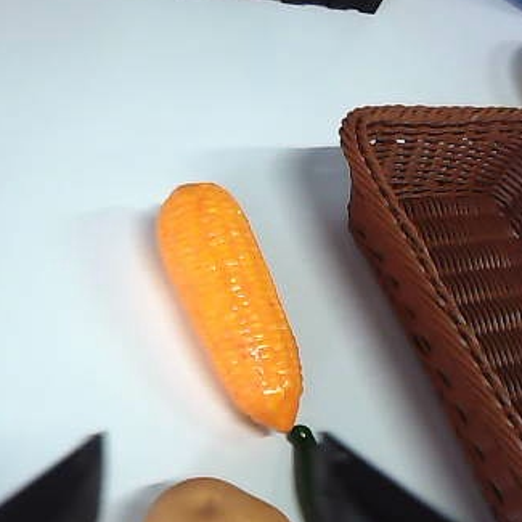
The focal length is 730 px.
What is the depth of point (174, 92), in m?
0.483
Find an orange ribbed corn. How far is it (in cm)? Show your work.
Location: (211, 254)
Opposite edges: (182, 187), (286, 431)
Apparent size = sqrt((286 - 182)^2 + (431 - 187)^2) = 265 px
Physical size: about 13.2 cm
Depth = focal length * physical size / apparent size = 730 * 13.2 / 265 = 36.4 cm
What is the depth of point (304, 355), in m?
0.400
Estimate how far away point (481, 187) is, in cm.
50.0
